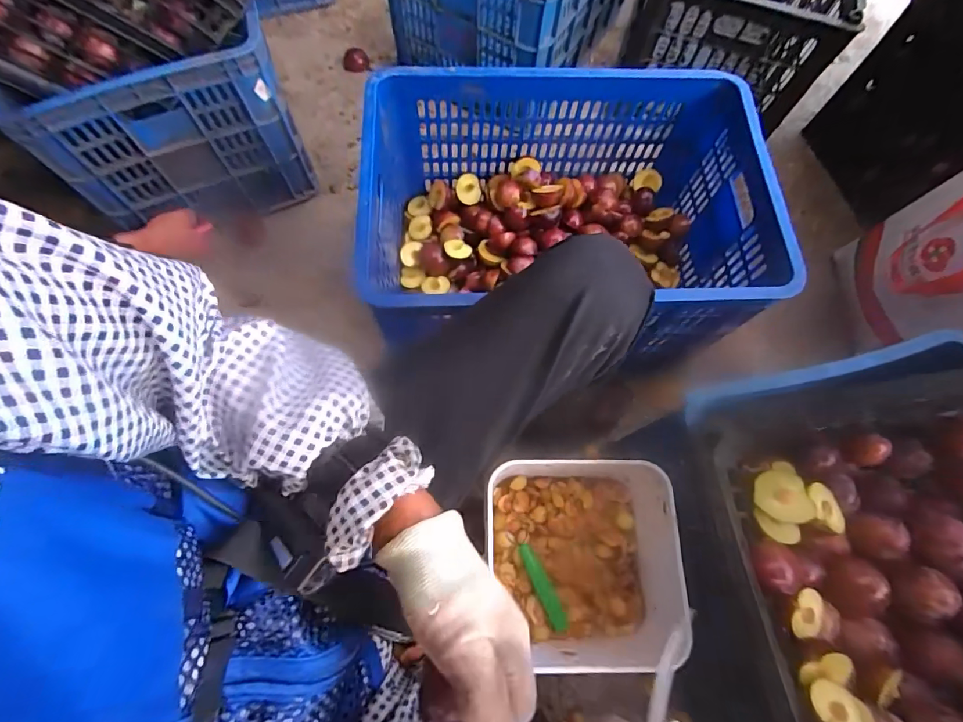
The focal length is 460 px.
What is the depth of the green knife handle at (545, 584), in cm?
58.7
